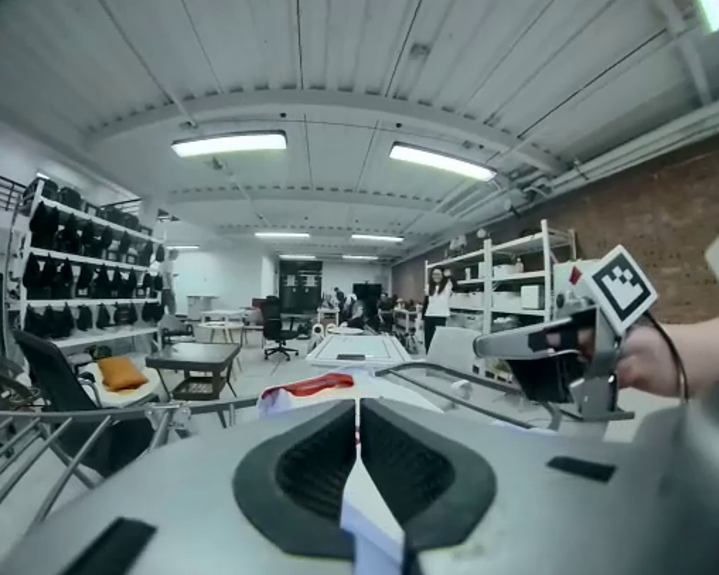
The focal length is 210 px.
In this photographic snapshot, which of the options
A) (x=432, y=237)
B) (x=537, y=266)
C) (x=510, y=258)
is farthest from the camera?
(x=432, y=237)

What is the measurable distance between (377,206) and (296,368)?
3.068 meters

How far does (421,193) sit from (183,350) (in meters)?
3.908

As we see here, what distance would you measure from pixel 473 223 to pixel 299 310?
443.6cm

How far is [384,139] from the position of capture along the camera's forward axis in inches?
85.65

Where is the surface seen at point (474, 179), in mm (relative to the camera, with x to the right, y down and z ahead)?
(1718, -1619, 2775)

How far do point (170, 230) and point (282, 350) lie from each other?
3.921 meters

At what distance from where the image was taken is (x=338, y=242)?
16.086ft

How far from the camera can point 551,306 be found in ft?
6.159

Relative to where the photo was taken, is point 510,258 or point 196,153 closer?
point 196,153

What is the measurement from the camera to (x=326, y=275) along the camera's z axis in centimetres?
534.6

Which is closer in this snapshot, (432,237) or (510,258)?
(510,258)

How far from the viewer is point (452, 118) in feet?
5.439

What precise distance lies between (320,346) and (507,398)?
7.536 ft

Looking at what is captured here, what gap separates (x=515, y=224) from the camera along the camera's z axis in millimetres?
2989

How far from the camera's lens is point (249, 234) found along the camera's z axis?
4401 millimetres

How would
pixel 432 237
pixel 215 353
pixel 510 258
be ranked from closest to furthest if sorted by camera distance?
pixel 215 353 < pixel 510 258 < pixel 432 237

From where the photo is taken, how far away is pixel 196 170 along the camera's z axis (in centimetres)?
247.0

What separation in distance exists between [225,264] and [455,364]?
191.97 inches

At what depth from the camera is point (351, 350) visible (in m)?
1.384

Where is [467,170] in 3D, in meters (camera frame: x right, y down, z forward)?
(1.184, -1.281, 2.034)

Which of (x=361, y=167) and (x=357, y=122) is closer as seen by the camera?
(x=357, y=122)

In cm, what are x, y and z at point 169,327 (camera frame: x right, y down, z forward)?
(-281.1, 58.6, 248.4)
